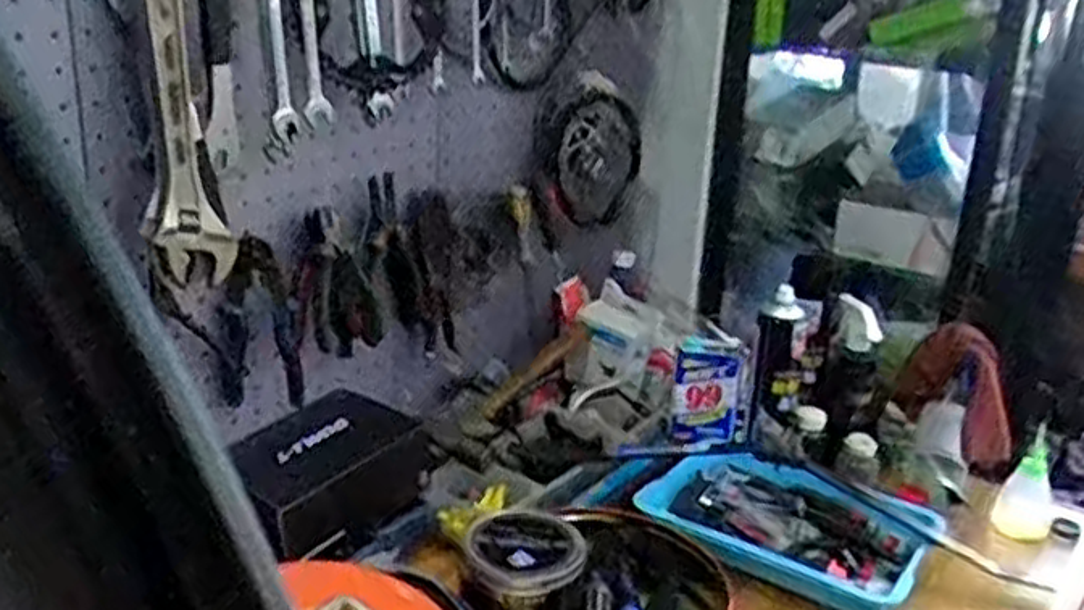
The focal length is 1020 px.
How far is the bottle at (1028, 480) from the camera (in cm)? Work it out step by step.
Edge pixels: (1045, 425), (994, 528)
True span ≈ 14.7 cm
Apparent span = √((1045 - 994)² + (528 - 425)²) = 115 px
Distance from the camera = focal length · true span / apparent span = 1020 · 14.7 / 115 = 130.4 cm
